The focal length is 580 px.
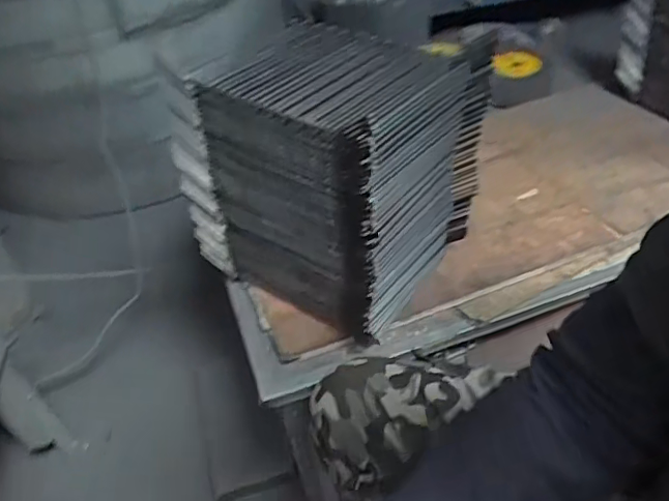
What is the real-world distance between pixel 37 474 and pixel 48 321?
1.594 feet

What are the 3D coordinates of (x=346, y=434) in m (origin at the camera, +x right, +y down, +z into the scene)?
(0.012, 0.190, 0.602)

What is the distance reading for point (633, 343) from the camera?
0.372m

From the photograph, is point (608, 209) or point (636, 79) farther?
point (636, 79)

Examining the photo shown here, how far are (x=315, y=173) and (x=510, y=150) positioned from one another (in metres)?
0.564

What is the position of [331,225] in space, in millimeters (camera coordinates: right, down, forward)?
(-3, -26, 594)

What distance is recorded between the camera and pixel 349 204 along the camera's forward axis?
0.554 meters

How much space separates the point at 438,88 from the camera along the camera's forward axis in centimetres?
58.7

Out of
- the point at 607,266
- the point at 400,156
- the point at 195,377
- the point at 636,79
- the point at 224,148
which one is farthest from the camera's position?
the point at 195,377

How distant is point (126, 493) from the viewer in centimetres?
115.5

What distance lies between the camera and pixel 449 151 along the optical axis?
67.9cm

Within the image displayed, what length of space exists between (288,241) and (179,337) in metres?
0.638

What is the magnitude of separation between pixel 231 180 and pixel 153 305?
66.1 cm

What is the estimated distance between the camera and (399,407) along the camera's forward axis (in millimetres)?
584

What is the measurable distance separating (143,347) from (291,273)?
0.612 meters

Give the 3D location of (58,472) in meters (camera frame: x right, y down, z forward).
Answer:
(-0.530, 0.426, 1.117)

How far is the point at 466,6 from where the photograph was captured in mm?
2546

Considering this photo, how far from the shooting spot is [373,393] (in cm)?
59.1

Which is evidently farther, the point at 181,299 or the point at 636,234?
the point at 181,299

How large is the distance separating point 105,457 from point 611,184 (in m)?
1.056

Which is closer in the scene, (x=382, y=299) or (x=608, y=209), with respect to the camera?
(x=382, y=299)

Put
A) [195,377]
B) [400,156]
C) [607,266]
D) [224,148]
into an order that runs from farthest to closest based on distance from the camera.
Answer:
[195,377]
[607,266]
[224,148]
[400,156]

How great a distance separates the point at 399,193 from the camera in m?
0.615
